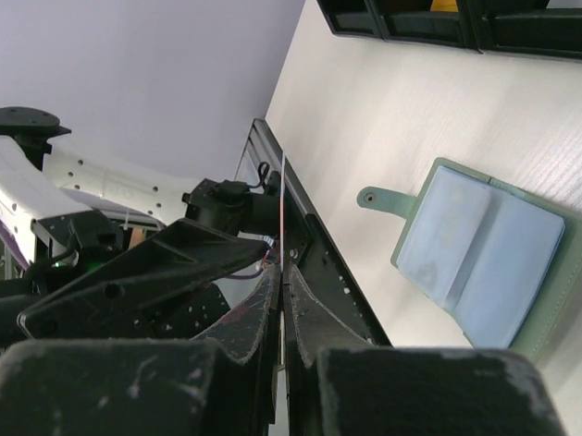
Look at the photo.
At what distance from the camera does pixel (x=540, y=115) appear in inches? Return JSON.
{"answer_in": 9.1}
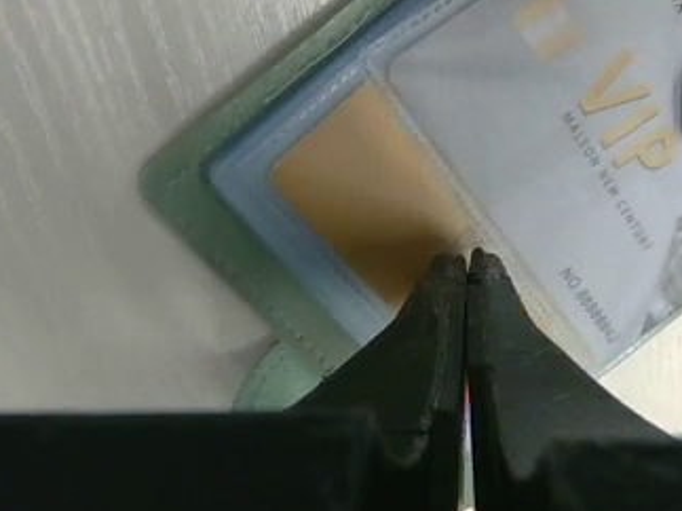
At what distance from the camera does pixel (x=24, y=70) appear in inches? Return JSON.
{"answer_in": 4.8}
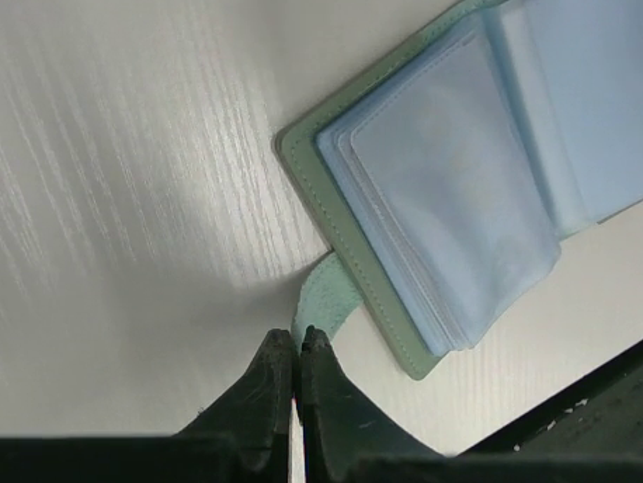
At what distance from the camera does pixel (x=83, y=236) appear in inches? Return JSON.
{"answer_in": 5.3}
